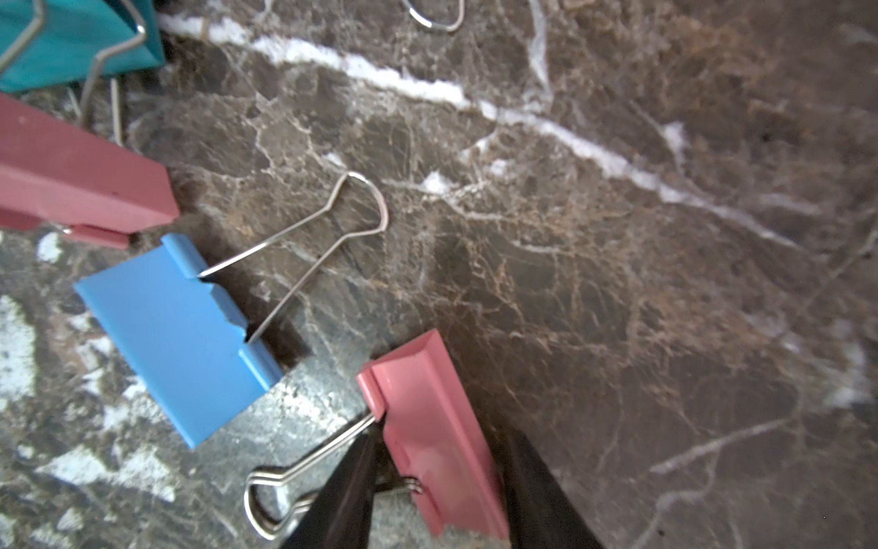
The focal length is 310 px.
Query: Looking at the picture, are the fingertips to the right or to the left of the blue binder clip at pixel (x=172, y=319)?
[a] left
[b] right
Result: b
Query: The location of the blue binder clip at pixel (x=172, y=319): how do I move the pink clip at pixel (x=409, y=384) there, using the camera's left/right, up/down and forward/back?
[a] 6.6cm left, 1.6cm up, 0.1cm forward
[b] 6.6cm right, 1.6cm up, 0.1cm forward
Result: a
